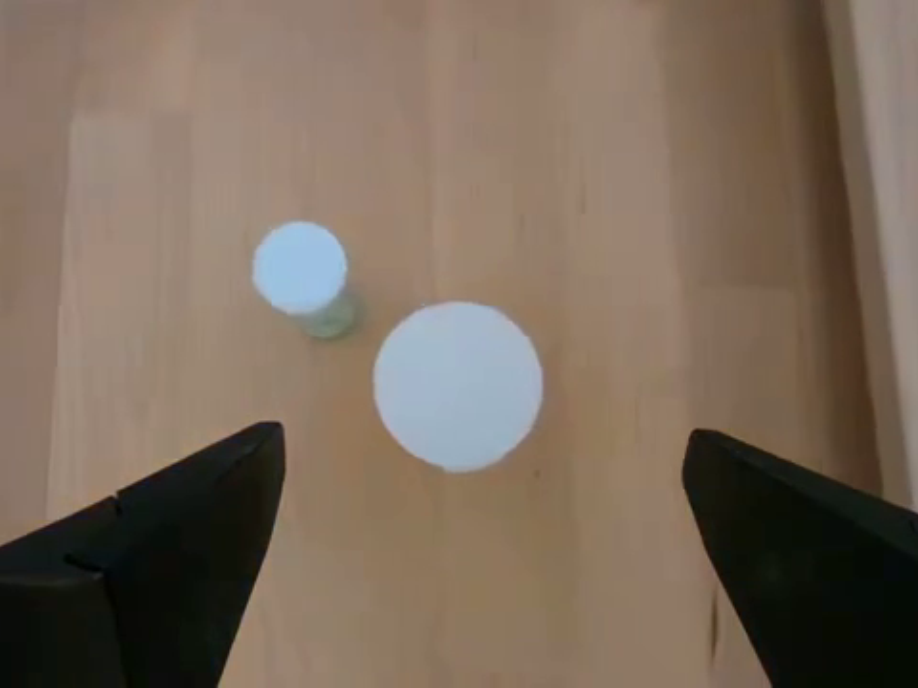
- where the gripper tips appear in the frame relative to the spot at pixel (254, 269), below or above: Below.
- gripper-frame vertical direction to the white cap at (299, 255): Up.
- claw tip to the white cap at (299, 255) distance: 93 millimeters.
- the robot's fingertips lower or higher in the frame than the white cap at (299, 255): Lower.
